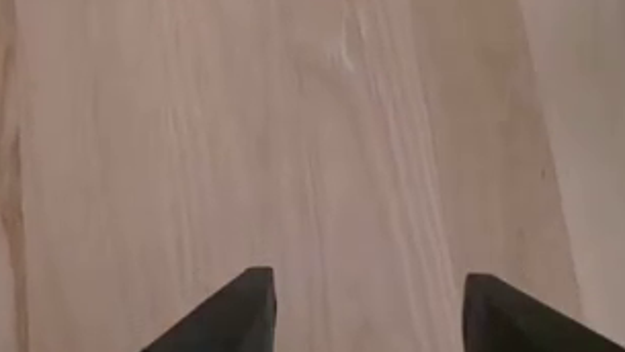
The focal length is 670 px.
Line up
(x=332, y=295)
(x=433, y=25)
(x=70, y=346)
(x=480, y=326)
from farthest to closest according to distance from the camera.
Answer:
(x=433, y=25) → (x=332, y=295) → (x=70, y=346) → (x=480, y=326)

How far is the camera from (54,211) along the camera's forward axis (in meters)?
0.207

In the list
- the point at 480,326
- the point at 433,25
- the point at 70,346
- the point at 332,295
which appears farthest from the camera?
the point at 433,25

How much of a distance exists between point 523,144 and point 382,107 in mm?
56

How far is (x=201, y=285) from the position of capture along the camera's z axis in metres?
0.212

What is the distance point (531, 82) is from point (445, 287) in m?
0.088

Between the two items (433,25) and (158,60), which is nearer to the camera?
(158,60)

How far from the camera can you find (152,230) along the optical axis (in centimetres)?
21.2

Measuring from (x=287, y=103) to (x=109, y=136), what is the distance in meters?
0.061

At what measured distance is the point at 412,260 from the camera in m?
0.229

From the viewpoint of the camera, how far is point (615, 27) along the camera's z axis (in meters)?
0.272

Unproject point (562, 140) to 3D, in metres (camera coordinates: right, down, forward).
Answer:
(0.096, -0.014, 0.254)

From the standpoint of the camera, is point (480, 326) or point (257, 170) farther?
point (257, 170)

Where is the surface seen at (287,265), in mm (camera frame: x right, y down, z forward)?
(-8, 29, 220)

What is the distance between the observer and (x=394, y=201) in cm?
23.3

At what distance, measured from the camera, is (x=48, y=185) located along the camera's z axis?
0.684 ft

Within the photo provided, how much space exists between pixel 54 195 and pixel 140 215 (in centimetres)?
2.7

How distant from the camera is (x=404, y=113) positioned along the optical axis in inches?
9.52

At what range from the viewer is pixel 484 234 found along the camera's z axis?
0.238 metres

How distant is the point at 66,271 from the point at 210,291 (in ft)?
0.146

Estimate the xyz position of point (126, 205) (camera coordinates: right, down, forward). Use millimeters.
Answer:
(-60, 10, 212)

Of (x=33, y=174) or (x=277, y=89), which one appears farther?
(x=277, y=89)
